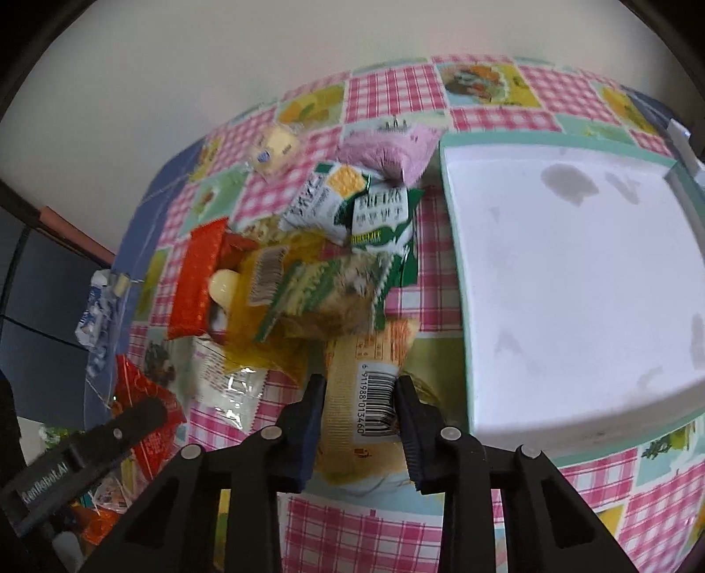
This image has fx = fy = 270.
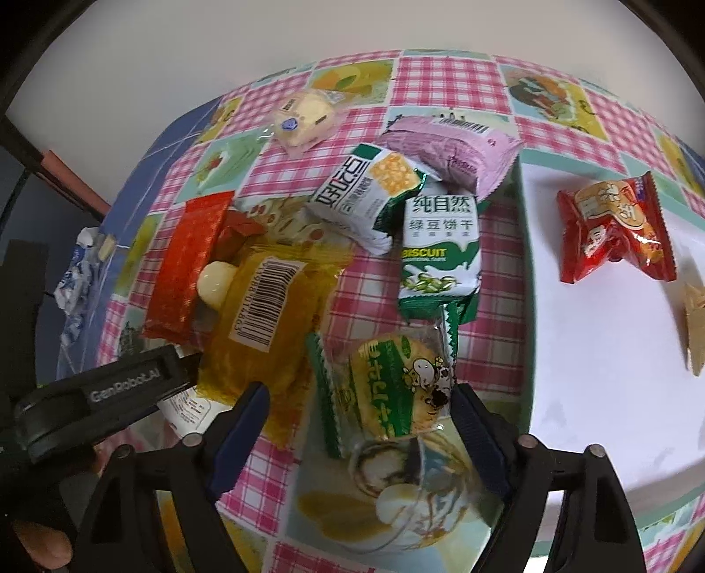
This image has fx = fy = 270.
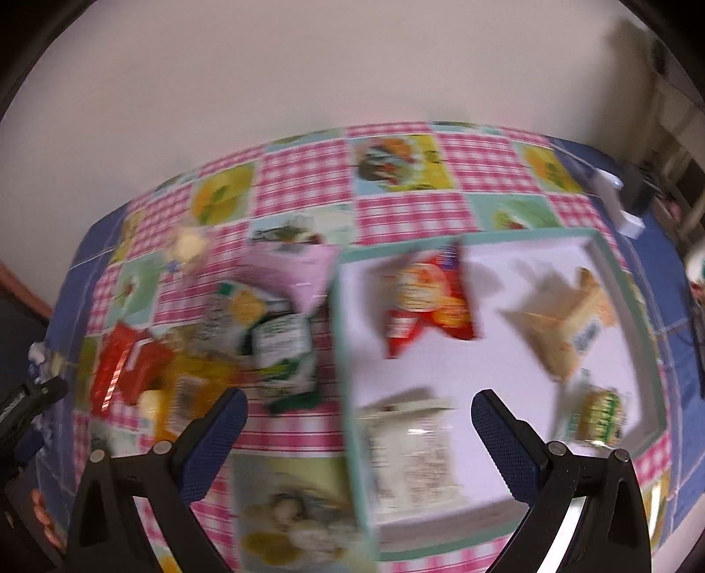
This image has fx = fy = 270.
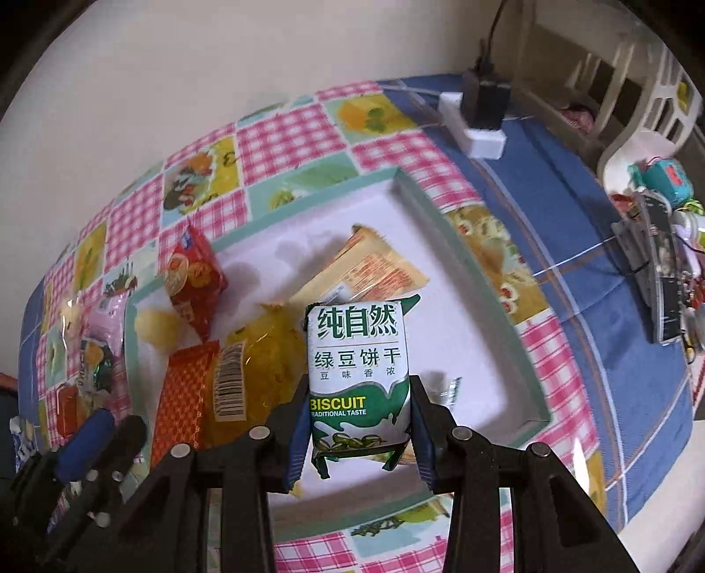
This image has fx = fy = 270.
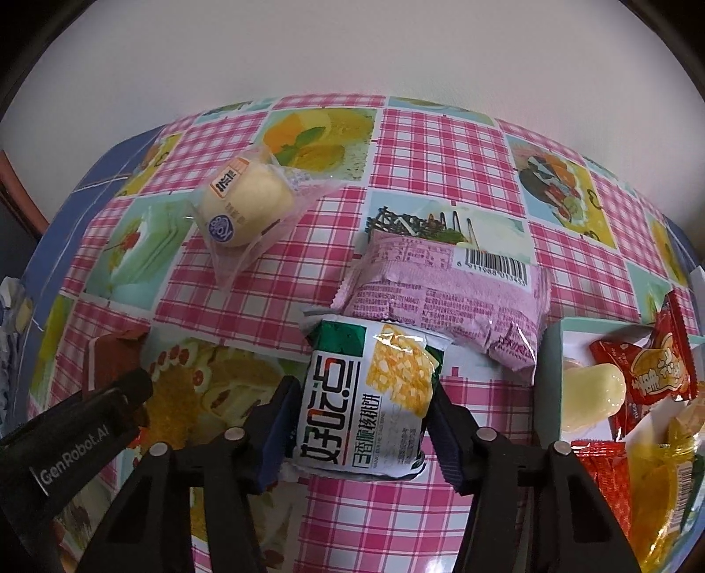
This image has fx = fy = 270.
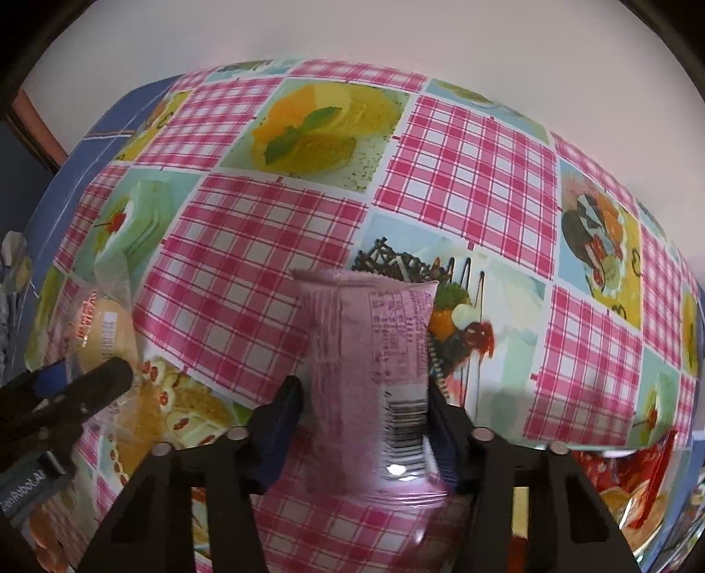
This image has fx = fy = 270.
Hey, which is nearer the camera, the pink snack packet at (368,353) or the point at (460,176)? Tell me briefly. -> Closer: the pink snack packet at (368,353)
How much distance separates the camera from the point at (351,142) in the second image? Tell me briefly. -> That's 8 inches.
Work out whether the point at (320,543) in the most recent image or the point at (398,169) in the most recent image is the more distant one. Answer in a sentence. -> That would be the point at (398,169) in the most recent image.
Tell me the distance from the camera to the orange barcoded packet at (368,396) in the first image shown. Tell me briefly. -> Maybe 5 inches.
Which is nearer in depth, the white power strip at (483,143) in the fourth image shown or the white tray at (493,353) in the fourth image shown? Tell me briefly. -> I'd say the white tray.
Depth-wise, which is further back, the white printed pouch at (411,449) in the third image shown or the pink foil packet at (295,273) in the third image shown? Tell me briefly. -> The pink foil packet is the farther one.
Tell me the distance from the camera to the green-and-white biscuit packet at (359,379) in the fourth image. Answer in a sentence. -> The green-and-white biscuit packet at (359,379) in the fourth image sits about 4 inches away.
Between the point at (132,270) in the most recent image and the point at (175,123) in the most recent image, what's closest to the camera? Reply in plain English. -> Going with the point at (132,270) in the most recent image.
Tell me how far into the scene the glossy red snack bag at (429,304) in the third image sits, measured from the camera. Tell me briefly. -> 6 inches or so.
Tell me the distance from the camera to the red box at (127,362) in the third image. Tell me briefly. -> It's 8 inches away.
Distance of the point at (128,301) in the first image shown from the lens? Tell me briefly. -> The depth is 13 inches.
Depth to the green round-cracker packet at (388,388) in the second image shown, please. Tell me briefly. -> Approximately 4 inches.
